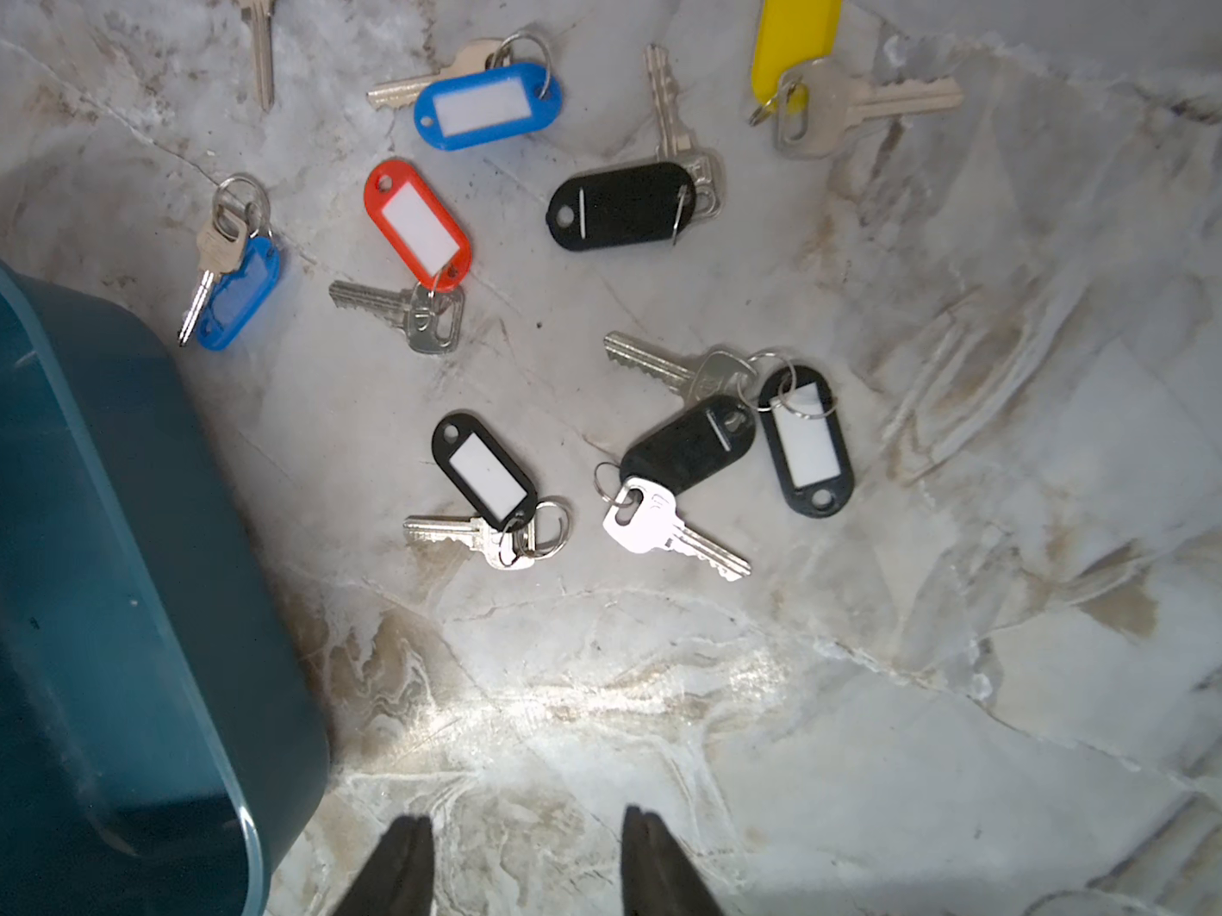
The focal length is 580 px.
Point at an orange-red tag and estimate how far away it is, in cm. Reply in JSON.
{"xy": [406, 209], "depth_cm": 20.5}
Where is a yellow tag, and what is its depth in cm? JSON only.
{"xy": [791, 40], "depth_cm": 17.5}
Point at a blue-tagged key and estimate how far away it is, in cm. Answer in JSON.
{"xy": [240, 292], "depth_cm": 22.2}
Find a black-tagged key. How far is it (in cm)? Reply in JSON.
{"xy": [469, 454], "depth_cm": 21.5}
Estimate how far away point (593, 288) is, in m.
0.200
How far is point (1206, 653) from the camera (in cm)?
18.1
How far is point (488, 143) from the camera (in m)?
0.199
